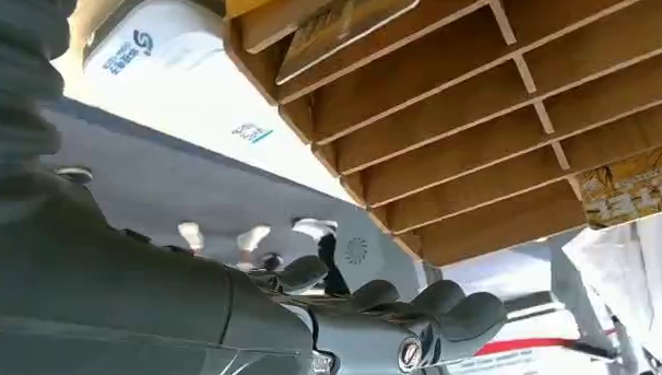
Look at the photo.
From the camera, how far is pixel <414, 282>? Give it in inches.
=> approximately 62.9 inches
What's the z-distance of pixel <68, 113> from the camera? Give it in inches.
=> approximately 60.9 inches
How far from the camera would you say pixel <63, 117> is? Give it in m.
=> approximately 1.563 meters
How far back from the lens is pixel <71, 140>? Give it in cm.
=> approximately 168.4 centimeters
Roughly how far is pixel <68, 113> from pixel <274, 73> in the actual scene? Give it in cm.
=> approximately 155.7 centimeters
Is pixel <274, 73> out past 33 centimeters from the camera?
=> nope
